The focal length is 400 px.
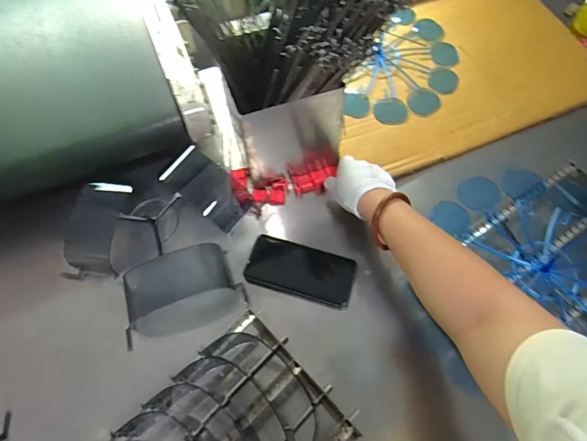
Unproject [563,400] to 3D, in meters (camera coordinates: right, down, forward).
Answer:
(0.178, 0.117, 0.269)

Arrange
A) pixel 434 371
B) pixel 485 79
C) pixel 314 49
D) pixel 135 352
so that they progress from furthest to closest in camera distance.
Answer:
pixel 485 79 → pixel 434 371 → pixel 135 352 → pixel 314 49

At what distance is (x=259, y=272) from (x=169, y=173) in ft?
0.69

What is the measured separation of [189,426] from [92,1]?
2.266ft

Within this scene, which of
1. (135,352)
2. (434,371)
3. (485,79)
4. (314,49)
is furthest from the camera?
(485,79)

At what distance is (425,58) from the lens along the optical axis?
790mm

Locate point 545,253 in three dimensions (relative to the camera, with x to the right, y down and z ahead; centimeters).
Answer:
(35.0, 4.4, 55.2)

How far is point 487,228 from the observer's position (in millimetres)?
580

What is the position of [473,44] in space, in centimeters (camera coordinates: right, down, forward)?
(38.5, -37.7, 81.6)

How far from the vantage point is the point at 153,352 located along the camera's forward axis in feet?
1.93

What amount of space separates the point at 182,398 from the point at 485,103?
2.263 ft

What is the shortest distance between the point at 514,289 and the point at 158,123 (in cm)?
54.0

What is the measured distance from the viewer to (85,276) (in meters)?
0.65

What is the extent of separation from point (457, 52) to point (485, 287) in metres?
0.60

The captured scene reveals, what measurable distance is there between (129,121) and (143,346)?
0.34m

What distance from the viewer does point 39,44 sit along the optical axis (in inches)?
25.94

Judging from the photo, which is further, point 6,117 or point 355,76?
point 355,76

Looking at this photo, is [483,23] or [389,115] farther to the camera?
[483,23]

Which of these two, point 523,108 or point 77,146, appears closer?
point 77,146

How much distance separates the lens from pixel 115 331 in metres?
0.60

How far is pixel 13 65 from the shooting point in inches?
25.35

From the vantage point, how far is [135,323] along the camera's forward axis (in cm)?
60.2

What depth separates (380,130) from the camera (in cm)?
71.8
